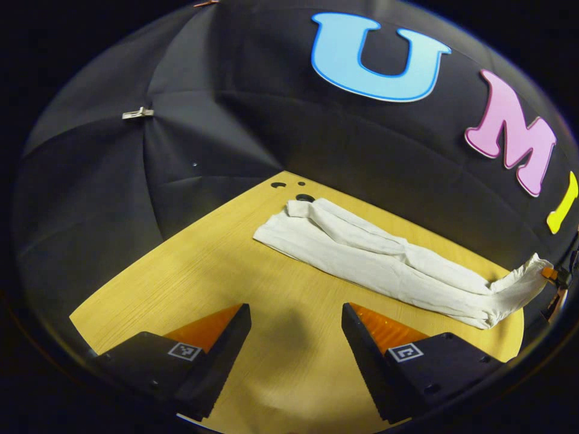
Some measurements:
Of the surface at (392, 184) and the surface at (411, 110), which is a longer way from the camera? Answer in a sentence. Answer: The surface at (392, 184) is farther.
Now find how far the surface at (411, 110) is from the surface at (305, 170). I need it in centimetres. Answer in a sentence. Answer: It comes to 36.1 cm.
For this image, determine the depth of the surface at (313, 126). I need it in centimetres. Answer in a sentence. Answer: It's about 44.1 cm away.
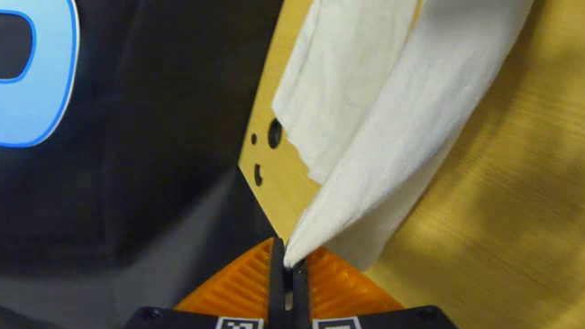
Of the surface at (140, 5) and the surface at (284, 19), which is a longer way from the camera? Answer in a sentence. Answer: The surface at (284, 19) is farther.
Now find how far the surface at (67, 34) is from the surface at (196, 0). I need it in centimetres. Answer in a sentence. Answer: It comes to 19.8 cm.
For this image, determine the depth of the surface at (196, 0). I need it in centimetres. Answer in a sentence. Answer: It's about 33.7 cm away.
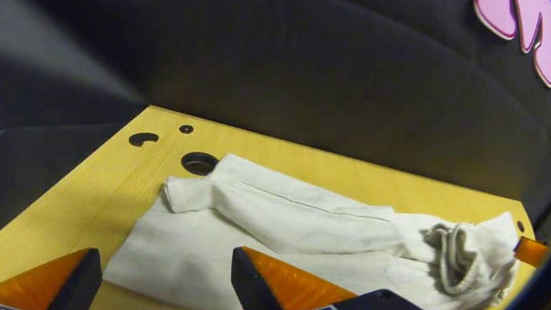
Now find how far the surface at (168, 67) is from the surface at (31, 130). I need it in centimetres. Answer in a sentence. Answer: It comes to 27.8 cm.
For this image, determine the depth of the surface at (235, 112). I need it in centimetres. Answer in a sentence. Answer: It's about 41.6 cm away.
